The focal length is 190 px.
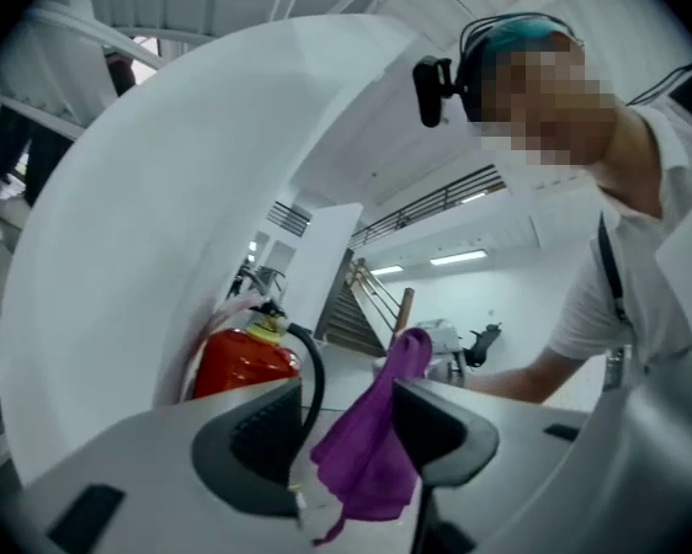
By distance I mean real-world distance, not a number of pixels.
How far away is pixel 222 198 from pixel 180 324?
10.9 cm

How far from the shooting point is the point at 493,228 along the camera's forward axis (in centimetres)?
253.9

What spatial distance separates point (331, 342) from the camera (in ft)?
7.95

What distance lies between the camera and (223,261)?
20.0cm

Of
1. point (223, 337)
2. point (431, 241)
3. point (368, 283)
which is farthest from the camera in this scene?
point (368, 283)

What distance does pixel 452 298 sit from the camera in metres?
3.45

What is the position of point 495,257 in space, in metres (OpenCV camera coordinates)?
(2.872, -0.399, 2.982)

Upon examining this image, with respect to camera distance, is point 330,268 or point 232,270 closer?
point 232,270

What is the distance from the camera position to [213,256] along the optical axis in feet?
0.51

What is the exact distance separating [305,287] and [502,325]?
3335 millimetres

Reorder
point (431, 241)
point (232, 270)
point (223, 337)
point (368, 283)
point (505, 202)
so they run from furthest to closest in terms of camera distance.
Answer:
point (368, 283) > point (431, 241) > point (505, 202) > point (232, 270) > point (223, 337)

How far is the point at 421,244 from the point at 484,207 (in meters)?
1.49

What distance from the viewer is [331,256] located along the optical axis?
265.7 centimetres

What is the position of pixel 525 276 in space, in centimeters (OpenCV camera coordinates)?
(304.3, -4.7, 240.8)

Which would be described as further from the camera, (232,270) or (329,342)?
(329,342)

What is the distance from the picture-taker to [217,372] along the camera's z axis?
0.16 meters

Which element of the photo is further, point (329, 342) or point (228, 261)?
point (329, 342)

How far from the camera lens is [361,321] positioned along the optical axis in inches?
135.94

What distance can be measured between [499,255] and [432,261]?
1388 millimetres

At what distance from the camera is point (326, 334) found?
2506 millimetres

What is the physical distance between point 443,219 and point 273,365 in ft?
11.96

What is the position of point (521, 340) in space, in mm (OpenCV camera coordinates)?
(2718, 958, 2115)

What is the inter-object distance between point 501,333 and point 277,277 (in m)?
4.59
